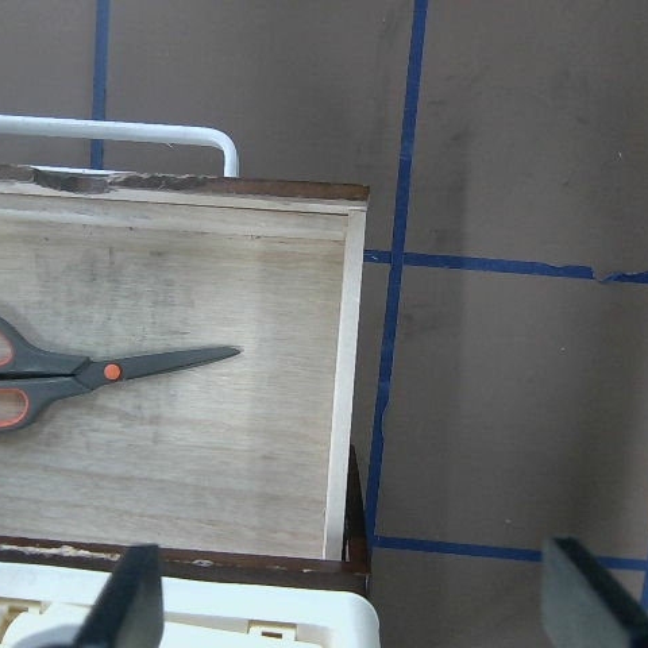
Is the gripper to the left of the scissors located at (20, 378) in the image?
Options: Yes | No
No
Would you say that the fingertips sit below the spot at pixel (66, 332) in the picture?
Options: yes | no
yes
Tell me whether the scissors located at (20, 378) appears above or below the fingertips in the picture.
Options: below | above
above
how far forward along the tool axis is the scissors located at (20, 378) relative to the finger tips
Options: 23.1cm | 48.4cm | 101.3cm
23.1cm
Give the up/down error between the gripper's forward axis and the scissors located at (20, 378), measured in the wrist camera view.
Up by 0.3cm.
